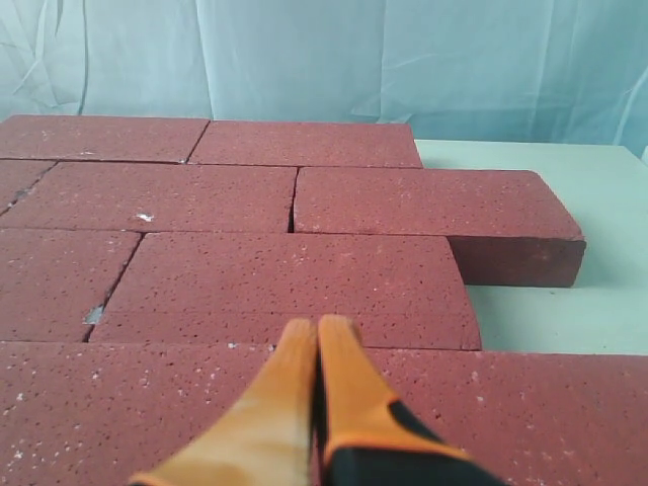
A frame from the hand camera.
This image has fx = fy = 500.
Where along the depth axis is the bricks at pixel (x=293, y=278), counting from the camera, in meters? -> 0.349 m
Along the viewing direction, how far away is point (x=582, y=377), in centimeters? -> 28.0 cm
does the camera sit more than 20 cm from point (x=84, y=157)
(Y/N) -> Y
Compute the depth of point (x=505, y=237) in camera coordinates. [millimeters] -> 398 mm
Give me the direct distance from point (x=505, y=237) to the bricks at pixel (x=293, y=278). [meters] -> 0.175 m
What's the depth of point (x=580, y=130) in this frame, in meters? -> 0.671 m
